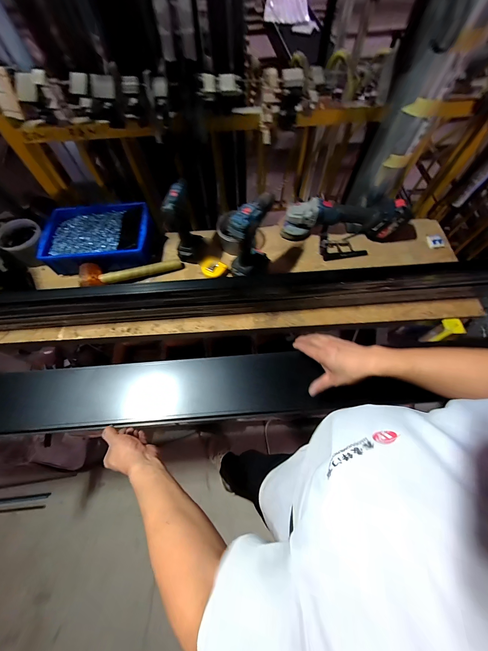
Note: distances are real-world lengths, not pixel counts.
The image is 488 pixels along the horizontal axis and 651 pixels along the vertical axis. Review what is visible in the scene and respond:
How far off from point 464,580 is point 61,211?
1042 millimetres

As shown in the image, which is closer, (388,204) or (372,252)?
(388,204)

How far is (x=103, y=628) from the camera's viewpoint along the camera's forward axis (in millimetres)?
1124

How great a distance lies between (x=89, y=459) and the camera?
1334 millimetres

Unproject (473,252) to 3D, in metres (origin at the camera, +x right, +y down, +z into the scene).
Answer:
(1.349, -0.430, 1.466)

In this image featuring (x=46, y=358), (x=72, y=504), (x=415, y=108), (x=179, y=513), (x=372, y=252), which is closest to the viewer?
(x=179, y=513)

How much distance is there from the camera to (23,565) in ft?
3.86

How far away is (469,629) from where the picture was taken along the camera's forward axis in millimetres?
115

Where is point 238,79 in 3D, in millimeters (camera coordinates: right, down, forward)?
(-12, -600, 609)

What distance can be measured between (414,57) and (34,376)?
108.5 centimetres

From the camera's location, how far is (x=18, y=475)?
131.5cm

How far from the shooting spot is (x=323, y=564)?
0.586ft

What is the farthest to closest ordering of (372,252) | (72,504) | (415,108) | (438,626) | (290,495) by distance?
(72,504), (372,252), (415,108), (290,495), (438,626)

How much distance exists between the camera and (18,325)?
26.64 inches

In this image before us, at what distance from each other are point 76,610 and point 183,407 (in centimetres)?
138.8

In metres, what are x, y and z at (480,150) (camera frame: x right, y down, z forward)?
(0.810, -0.598, 0.855)

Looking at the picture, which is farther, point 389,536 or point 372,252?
point 372,252

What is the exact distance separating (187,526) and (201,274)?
1.964ft

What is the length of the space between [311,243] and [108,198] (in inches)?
30.55

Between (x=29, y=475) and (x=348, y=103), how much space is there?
2094 millimetres

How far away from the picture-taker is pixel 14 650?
1.04 meters

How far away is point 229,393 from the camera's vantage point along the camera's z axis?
0.59 m

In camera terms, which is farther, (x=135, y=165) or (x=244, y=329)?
(x=135, y=165)
